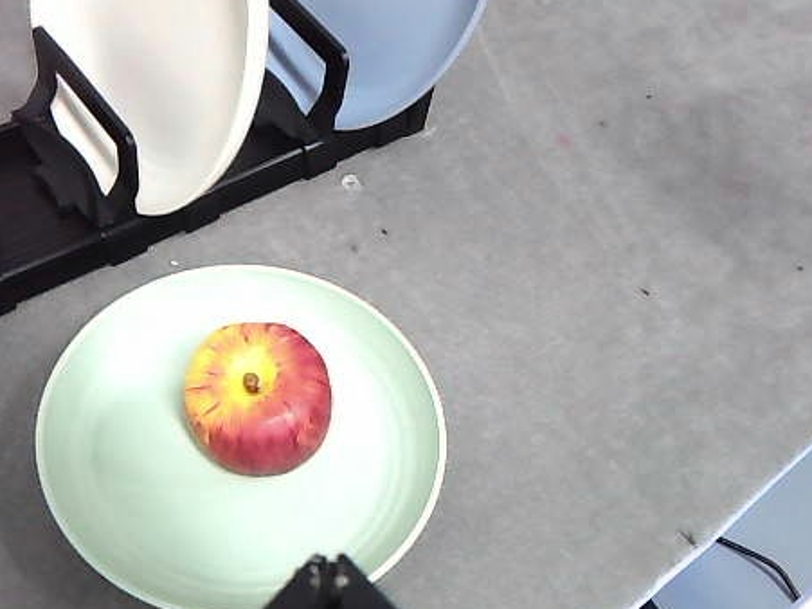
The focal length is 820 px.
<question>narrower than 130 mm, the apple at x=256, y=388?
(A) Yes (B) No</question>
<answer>A</answer>
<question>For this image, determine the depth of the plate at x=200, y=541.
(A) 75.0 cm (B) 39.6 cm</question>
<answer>B</answer>
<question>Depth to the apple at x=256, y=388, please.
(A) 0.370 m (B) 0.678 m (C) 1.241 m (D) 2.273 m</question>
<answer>A</answer>
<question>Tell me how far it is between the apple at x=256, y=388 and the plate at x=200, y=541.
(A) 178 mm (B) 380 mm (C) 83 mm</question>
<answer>C</answer>
